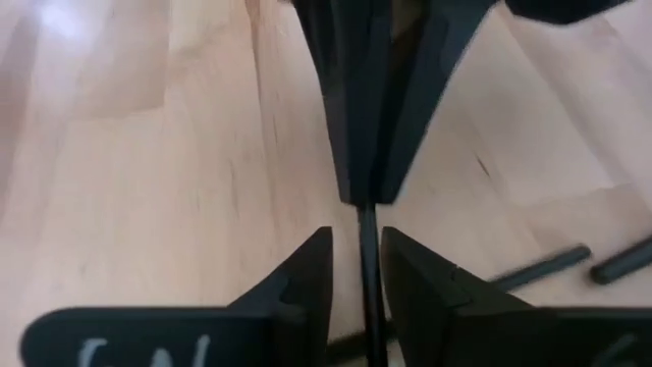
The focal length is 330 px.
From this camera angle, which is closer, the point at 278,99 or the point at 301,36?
the point at 278,99

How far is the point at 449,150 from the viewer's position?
135 millimetres

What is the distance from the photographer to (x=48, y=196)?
5.28 inches

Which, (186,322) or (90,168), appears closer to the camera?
(186,322)

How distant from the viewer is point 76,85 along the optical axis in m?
0.17

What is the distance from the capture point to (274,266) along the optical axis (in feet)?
0.38

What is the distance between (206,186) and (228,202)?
13mm

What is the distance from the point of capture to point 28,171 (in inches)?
5.54

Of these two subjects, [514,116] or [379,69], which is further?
[514,116]

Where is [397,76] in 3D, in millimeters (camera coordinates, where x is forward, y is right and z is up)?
(85, 18, 28)

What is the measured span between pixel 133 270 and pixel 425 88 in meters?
0.12

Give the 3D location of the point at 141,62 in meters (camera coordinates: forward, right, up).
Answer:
(0.170, -0.098, 0.064)

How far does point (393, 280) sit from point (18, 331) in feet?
0.41

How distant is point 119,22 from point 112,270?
5.83 inches

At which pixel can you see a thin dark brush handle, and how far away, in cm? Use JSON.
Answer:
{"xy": [364, 267], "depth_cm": 11.2}

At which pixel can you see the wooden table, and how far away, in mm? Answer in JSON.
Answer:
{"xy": [132, 174], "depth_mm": 137}

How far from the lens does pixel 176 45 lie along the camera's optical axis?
175 millimetres

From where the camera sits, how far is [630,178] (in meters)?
0.12

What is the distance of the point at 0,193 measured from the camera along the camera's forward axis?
0.447ft
